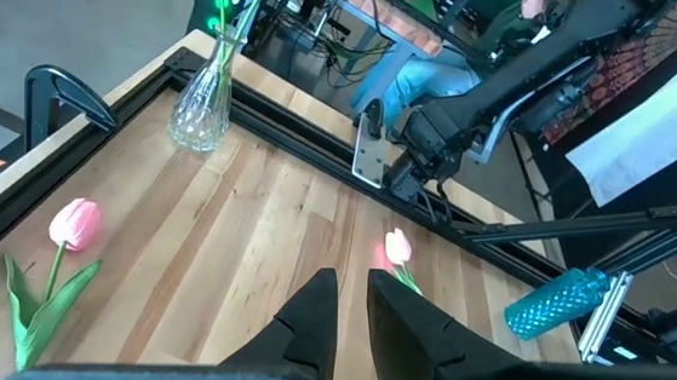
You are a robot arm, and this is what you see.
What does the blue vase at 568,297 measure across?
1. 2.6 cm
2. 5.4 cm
2. 5.4 cm
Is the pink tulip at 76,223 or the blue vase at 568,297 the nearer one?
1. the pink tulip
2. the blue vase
1. the pink tulip
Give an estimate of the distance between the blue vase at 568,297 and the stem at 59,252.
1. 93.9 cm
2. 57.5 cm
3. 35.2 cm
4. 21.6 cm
2. 57.5 cm
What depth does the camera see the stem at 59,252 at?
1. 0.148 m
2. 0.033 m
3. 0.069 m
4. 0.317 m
4. 0.317 m
